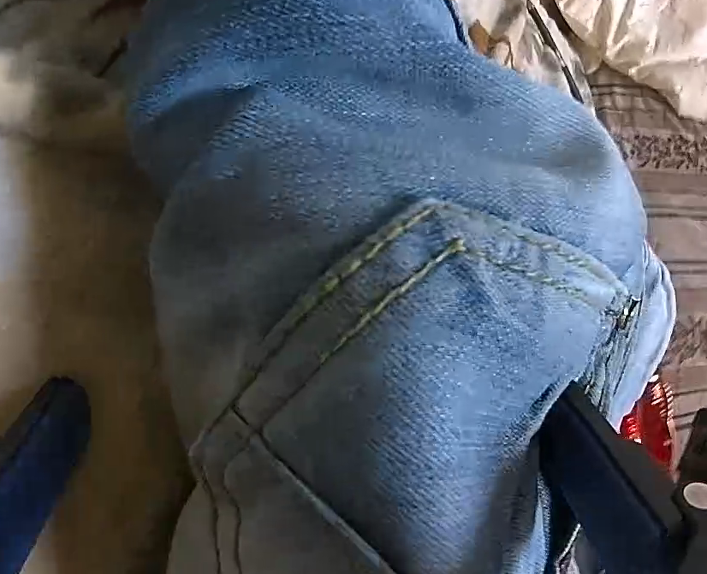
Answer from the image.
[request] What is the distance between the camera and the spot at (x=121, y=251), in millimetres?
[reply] 119 millimeters
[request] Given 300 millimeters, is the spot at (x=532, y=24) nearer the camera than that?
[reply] No
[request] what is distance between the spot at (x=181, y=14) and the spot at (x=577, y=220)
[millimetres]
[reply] 88 millimeters
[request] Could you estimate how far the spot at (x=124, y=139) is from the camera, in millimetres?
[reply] 123 millimeters
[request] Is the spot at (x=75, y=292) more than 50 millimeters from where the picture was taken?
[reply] Yes
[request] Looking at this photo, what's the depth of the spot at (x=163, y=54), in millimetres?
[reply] 92 millimeters
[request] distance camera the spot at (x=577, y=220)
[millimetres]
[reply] 93 millimeters
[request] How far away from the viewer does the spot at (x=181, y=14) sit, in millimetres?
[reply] 92 millimeters
